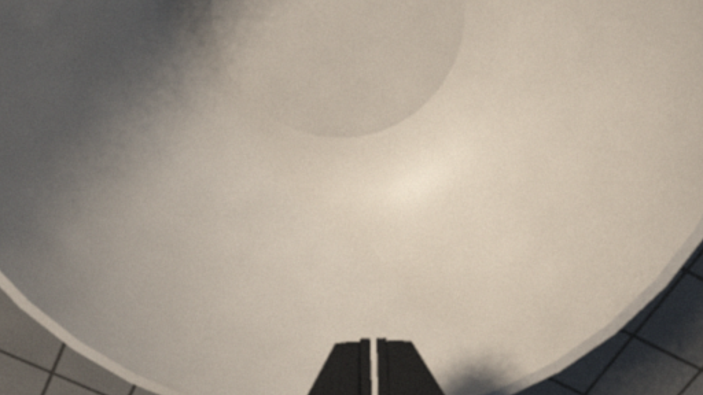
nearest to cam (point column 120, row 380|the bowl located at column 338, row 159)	the bowl located at column 338, row 159
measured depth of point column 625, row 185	17.7 centimeters
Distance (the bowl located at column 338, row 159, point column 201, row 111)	4.3 centimeters
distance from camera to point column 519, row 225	19.8 centimeters
